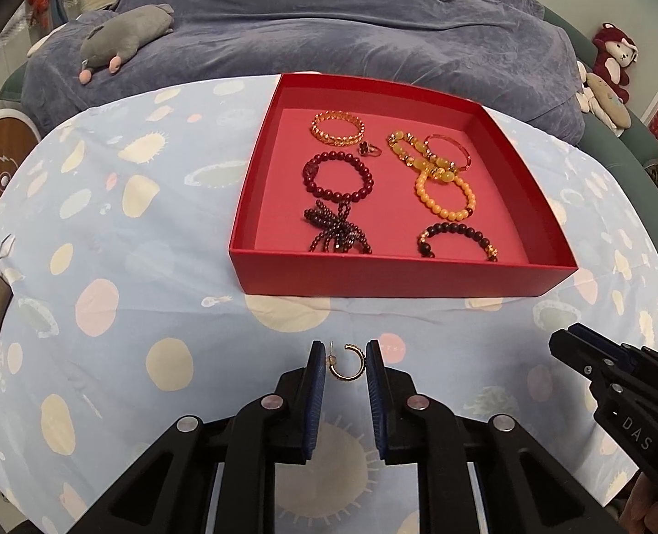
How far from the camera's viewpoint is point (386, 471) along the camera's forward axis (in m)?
0.127

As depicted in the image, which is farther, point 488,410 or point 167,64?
point 167,64

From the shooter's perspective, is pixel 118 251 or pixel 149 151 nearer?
pixel 118 251

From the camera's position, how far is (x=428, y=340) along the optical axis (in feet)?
0.555

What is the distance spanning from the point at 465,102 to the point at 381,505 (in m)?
0.397

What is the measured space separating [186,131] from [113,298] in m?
0.204

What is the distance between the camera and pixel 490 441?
2.25 inches

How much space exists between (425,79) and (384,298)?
804mm

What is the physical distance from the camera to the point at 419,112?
0.293 metres

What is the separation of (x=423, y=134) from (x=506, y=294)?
20.8 cm

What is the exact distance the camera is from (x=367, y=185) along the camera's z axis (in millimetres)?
225

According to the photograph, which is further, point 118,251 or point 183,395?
point 118,251

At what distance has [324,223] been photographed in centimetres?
19.9

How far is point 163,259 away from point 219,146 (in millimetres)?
135

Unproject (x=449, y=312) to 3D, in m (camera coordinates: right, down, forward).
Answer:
(0.083, 0.031, 0.180)

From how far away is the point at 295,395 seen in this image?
86 millimetres

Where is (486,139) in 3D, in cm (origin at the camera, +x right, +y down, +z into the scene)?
(18.1, -15.1, 26.8)

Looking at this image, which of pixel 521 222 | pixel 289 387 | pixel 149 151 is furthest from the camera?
pixel 149 151

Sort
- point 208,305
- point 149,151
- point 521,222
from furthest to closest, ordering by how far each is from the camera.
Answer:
1. point 149,151
2. point 521,222
3. point 208,305

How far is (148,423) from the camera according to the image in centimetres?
12.5

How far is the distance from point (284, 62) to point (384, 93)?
0.538 m

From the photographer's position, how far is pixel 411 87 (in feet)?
0.871

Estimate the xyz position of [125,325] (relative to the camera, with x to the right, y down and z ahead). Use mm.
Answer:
(-140, 39, 154)
